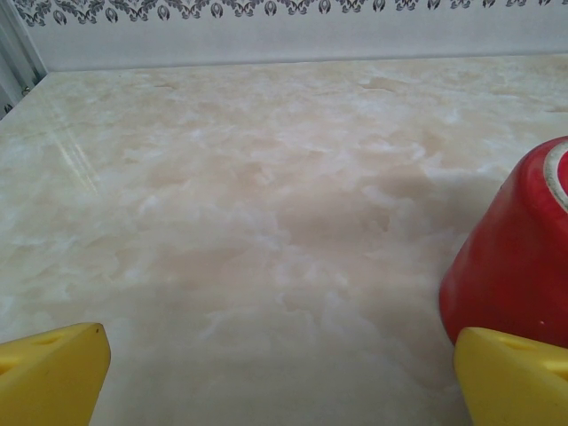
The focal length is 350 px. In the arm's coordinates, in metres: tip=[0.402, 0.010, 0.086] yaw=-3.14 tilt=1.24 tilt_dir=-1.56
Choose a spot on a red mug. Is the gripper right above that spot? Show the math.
Red mug: pixel (506, 281)
Spot straight below the gripper: (282, 421)
Error right in the picture ≈ 0.083 m
Error up in the picture ≈ 0.032 m
Picture right, in the arm's axes = (cos(yaw), sin(yaw)) = (cos(-3.14), sin(-3.14)) = (-1.000, -0.002)
Picture up, in the arm's axes = (-sin(yaw), cos(yaw)) = (0.002, -1.000)
Move = error right × picture right + error up × picture up = 0.083 × (-1.000, -0.002) + 0.032 × (0.002, -1.000) = (-0.083, -0.032) m
Goal = tip + move = (0.402, 0.010) + (-0.083, -0.032) = (0.319, -0.022) m
Distance to move = √((-0.083)² + (-0.032)²) = 0.089 m
Lined up (within 0.02 m)? 0.089 ≥ 0.02, so no
